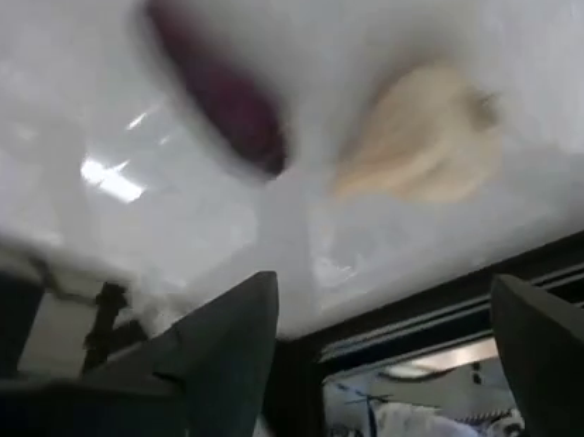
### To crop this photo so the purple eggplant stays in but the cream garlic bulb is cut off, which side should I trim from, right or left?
right

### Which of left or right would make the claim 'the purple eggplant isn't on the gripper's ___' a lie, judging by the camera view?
left

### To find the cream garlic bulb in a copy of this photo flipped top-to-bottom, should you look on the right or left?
right

